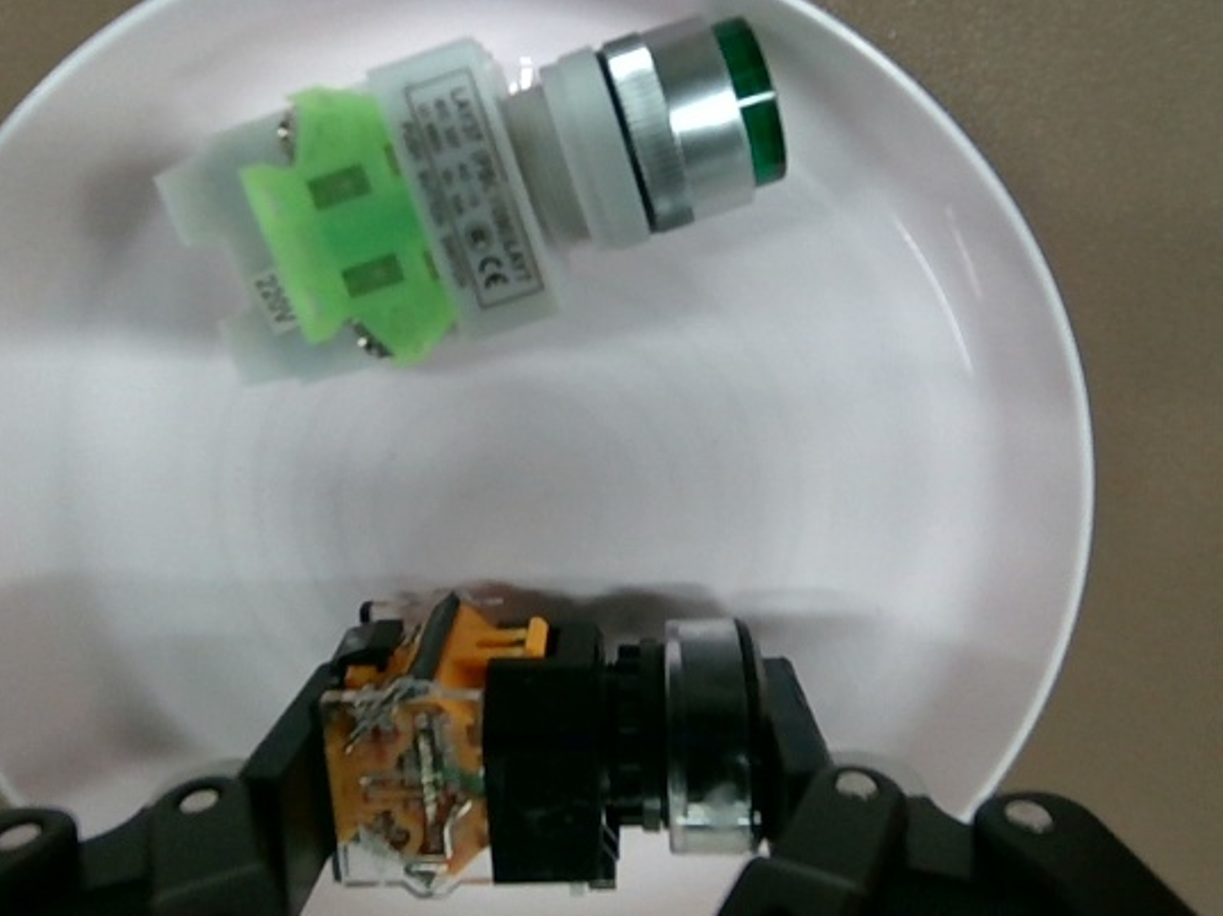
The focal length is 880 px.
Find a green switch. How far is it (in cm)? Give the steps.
Location: (481, 199)
Endpoints: (240, 270), (770, 82)
Size in the image = √((770 − 240)² + (270 − 82)²) = 562 px
Physical size ≈ 7.6 cm
Distance = focal length × physical size / size in the image = 880 × 7.6 / 562 = 11.9 cm
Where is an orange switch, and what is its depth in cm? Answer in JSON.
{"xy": [524, 757], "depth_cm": 12.5}
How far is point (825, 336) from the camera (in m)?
0.146
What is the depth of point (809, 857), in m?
0.093
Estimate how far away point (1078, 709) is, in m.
0.167
